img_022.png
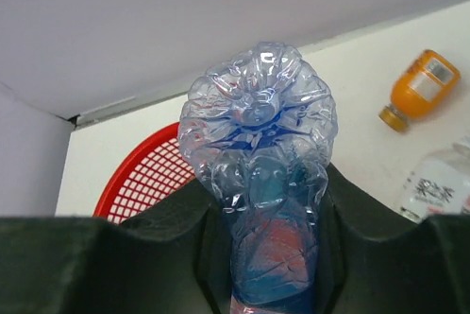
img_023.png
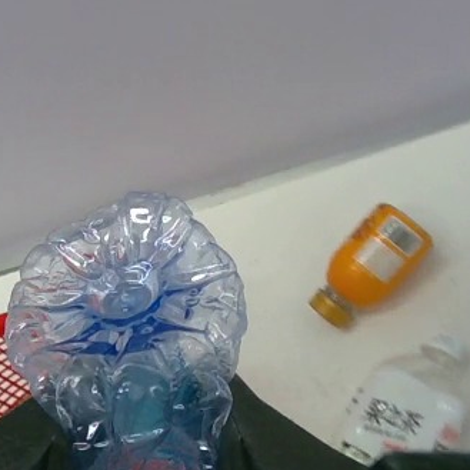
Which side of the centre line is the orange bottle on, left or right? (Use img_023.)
right
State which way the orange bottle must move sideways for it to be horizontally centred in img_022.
left
